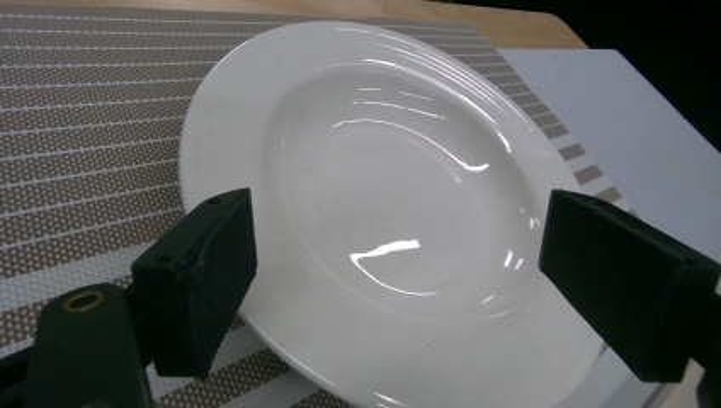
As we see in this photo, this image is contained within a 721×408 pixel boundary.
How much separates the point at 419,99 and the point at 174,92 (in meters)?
0.14

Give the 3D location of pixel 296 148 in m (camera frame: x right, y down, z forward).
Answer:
(-0.031, -0.027, 0.182)

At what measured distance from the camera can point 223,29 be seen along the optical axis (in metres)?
0.23

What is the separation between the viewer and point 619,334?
77 millimetres

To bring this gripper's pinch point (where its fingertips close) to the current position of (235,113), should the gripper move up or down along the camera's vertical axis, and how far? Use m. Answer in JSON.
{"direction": "up", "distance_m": 0.041}

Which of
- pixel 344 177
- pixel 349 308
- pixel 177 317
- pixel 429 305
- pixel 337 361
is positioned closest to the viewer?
pixel 177 317

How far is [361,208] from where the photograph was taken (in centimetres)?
18.8

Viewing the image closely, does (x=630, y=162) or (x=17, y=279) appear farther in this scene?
(x=630, y=162)

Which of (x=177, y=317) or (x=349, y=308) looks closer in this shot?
(x=177, y=317)

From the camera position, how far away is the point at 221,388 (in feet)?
0.43

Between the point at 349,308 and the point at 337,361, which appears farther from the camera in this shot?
the point at 349,308

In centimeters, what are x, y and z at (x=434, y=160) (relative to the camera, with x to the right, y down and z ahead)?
(4.5, -2.7, 22.6)

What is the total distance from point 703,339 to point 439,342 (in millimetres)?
90

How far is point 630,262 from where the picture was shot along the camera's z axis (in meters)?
0.07

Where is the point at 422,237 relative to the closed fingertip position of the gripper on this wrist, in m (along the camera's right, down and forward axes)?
(0.022, 0.015, 0.081)

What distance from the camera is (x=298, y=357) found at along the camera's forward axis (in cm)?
11.1

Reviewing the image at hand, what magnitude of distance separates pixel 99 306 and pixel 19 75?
0.17 metres

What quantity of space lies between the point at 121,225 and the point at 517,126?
0.729 ft

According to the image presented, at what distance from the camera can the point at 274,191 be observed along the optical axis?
15.8cm

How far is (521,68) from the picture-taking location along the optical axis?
1.182ft

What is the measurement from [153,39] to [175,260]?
7.63 inches

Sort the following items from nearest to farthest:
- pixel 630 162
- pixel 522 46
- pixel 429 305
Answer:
pixel 429 305 → pixel 630 162 → pixel 522 46

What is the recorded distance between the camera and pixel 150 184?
15.9cm

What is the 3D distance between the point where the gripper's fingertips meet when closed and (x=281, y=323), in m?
0.05

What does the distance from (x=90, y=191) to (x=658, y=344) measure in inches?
7.34

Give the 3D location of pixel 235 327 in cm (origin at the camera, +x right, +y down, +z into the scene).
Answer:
(-4.8, 4.8, 14.2)

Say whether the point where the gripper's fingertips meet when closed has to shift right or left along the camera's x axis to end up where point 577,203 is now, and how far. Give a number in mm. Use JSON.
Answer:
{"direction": "right", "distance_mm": 43}
